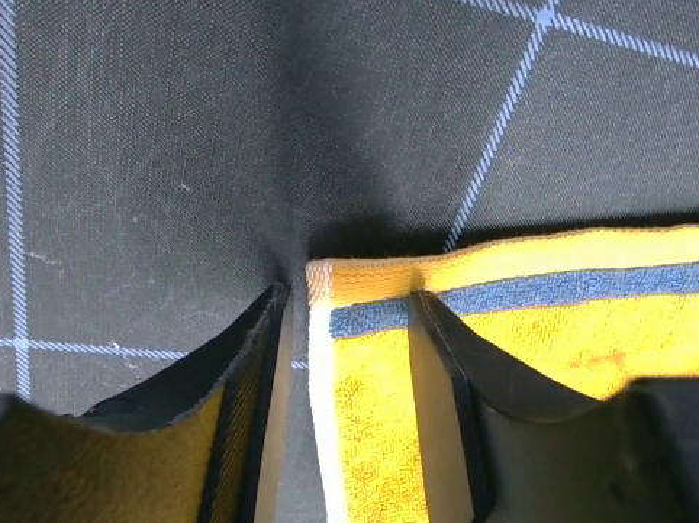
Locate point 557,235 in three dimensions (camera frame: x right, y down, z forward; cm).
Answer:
(5.6, -0.7, 15.1)

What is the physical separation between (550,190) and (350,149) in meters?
0.054

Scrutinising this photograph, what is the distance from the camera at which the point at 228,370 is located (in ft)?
0.301

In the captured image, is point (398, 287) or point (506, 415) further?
point (398, 287)

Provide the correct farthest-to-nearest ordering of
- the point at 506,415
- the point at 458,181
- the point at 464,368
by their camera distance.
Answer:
the point at 458,181, the point at 464,368, the point at 506,415

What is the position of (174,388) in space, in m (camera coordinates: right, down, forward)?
(-0.025, 0.018, 0.084)

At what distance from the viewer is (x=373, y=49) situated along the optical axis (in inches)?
4.60

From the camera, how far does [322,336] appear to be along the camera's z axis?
0.150m

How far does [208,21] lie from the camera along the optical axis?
109 mm

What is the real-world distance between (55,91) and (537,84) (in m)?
0.103

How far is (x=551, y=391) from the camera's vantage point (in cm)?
7.8

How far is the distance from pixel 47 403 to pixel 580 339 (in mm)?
155

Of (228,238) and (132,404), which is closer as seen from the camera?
(132,404)

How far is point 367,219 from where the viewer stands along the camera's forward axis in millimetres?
142

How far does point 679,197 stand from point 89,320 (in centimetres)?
16.0

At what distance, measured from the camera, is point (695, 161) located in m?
0.144

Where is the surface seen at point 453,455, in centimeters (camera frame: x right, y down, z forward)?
(1.5, 2.7, 8.2)

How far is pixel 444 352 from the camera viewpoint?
9.7cm

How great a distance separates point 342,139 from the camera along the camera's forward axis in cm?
12.8

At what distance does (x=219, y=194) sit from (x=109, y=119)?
0.028 metres

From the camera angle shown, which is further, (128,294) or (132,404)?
(128,294)

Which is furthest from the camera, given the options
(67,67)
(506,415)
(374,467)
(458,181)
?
(374,467)

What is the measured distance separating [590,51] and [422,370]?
79 mm
